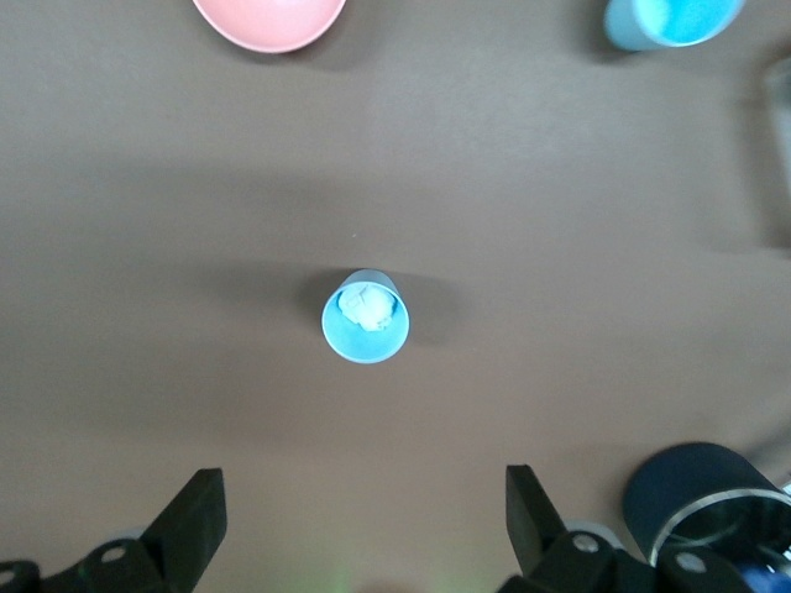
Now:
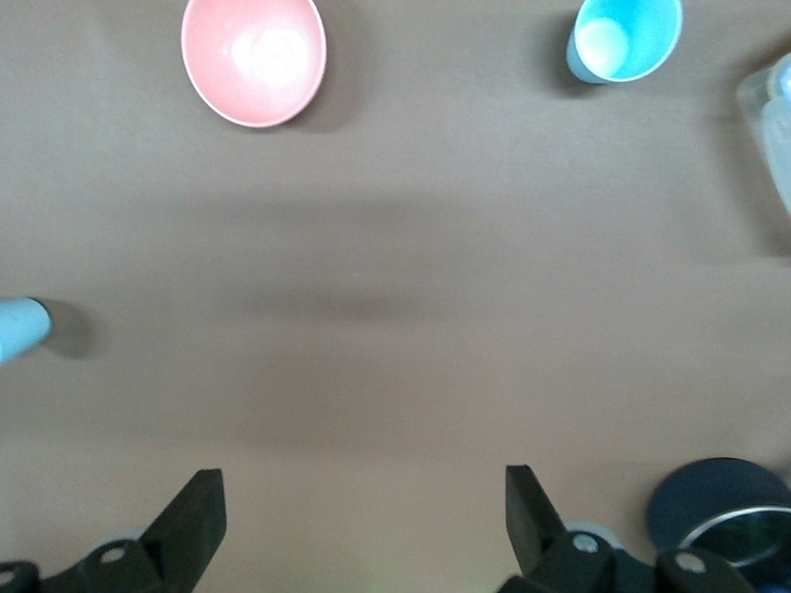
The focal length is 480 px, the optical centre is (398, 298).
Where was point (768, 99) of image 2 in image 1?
out of view
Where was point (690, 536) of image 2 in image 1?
[671, 521]
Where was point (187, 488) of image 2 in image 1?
on the gripper
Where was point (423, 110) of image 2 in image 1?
[446, 58]
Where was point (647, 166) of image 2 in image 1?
[669, 145]
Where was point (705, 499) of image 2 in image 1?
[687, 483]
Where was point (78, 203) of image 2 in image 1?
[22, 122]
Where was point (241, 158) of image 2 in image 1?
[233, 90]
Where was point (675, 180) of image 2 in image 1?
[694, 163]
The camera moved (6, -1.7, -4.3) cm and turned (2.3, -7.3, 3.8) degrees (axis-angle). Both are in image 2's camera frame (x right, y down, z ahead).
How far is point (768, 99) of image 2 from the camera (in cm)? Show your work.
Match in image 1: out of view, so can't triangulate
Depth by eye ≈ 39.0 cm
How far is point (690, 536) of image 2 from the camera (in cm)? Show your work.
Match in image 1: (671, 521)
Lens distortion: small
Corrected for the turn = (671, 521) rotated by (-2.3, 7.3, -3.8) degrees = (783, 544)
Disparity in x = 783 - 690 = 93 px
Pixels from centre = 783 - 398 = 385 px
Depth = (focal length × move right - pixels from centre × move ahead) / disparity = (480 × 6 - 385 × (-4.3)) / 93 = (2880 - (-1655.5)) / 93 = 4535.5 / 93 = 48.8 cm
